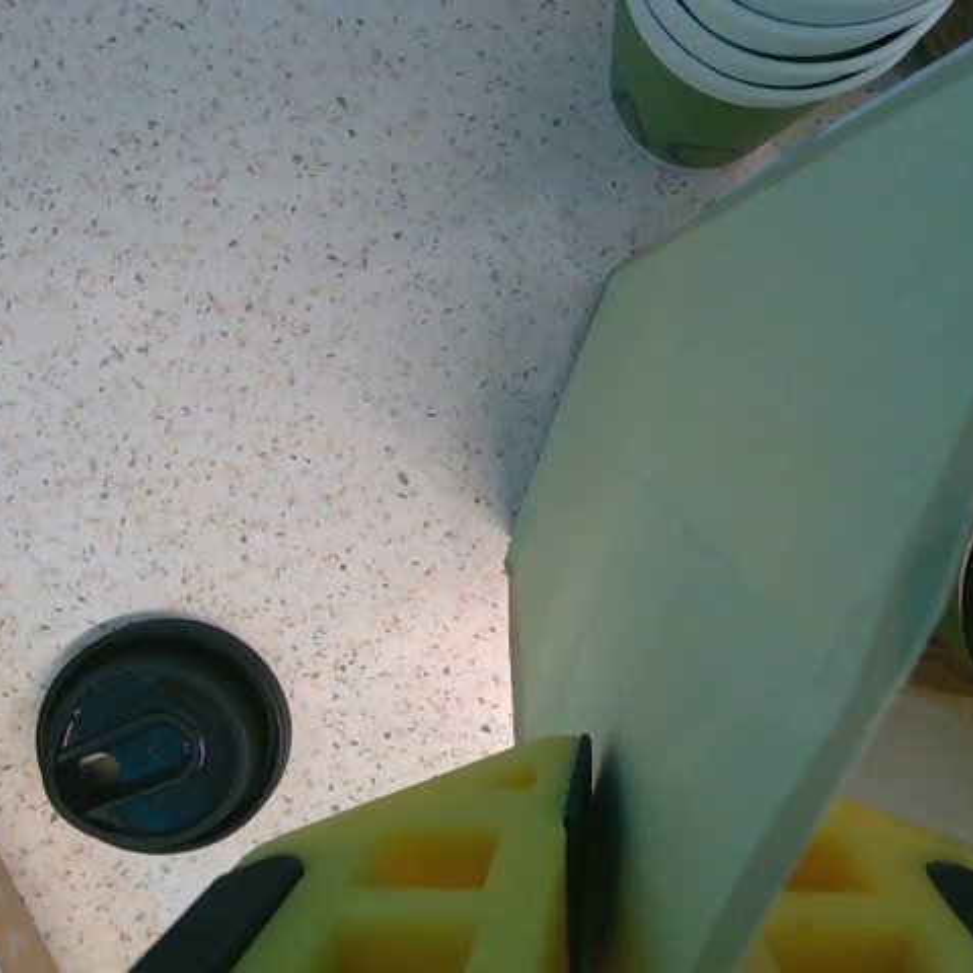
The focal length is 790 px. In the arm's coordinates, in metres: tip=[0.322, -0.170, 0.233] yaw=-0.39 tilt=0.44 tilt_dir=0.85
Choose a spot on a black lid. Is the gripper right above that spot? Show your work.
Black lid: pixel (163, 740)
Where the gripper would land: (612, 775)
Error right in the picture ~ -0.137 m
Error up in the picture ~ -0.069 m (measured parallel to the ground, though from here the point appears above the landing spot)
Picture right, in the arm's axes = (cos(yaw), sin(yaw)) = (cos(-0.39), sin(-0.39)) = (0.925, -0.380)
Picture up, in the arm's axes = (-sin(yaw), cos(yaw)) = (0.380, 0.925)
Move = error right * picture right + error up * picture up = -0.137 * (0.925, -0.380) + (-0.069) * (0.380, 0.925) = (-0.153, -0.012) m
Goal = tip + move = (0.322, -0.170) + (-0.153, -0.012) = (0.169, -0.182) m
Distance to move = sqrt((-0.153)**2 + (-0.012)**2) = 0.153 m
Lined up (within 0.02 m)? 0.153 >= 0.02, so no
